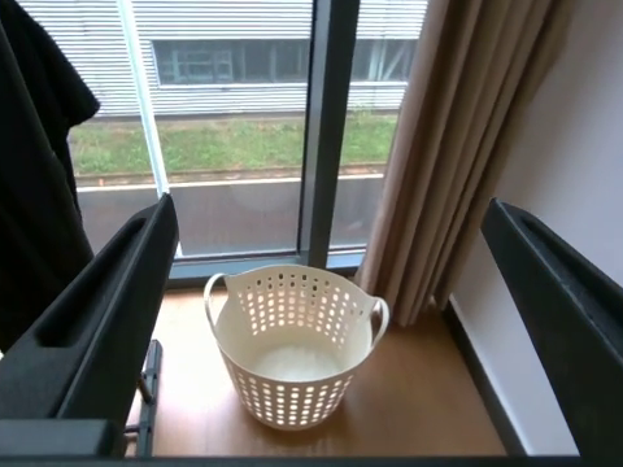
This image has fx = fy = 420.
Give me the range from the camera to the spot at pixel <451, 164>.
1.02 m
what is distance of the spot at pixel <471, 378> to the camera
1.40 m
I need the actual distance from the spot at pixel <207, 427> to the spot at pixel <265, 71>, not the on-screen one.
1.03 m
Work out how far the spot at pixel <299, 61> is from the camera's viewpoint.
1.21 m
